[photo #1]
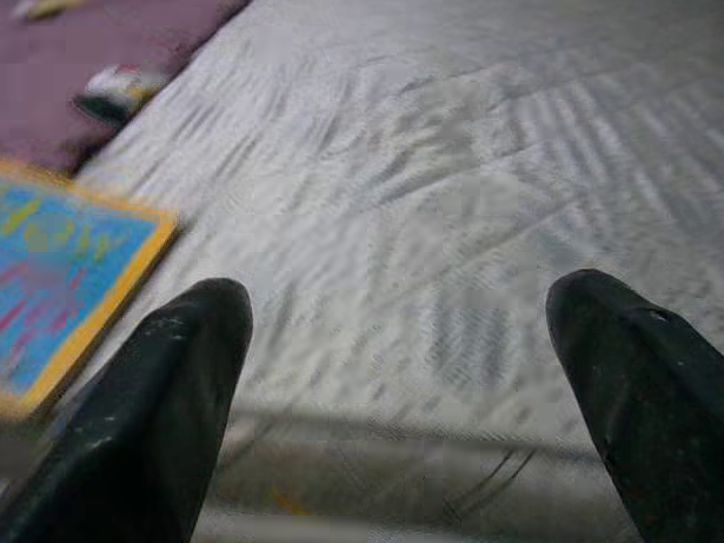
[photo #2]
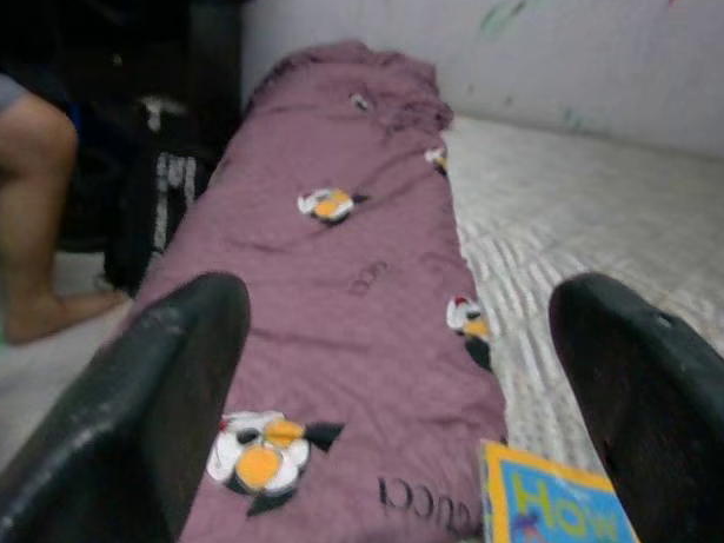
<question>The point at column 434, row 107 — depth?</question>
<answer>roughly 121.8 centimetres</answer>
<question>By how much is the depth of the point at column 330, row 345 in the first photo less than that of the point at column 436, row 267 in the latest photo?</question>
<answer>39.3 centimetres</answer>
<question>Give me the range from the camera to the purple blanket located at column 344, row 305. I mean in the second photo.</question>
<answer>roughly 61.3 centimetres</answer>
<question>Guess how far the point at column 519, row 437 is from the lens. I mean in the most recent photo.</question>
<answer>roughly 51.9 centimetres</answer>
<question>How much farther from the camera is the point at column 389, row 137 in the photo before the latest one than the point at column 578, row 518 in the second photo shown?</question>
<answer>9.4 centimetres</answer>
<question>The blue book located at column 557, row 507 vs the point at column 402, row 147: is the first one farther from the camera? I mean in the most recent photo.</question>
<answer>no</answer>
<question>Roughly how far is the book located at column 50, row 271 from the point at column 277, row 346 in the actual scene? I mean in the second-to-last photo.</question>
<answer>roughly 16.9 centimetres</answer>
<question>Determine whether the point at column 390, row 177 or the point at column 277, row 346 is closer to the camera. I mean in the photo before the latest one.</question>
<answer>the point at column 277, row 346</answer>
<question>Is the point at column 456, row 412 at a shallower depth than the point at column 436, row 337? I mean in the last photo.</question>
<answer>yes</answer>
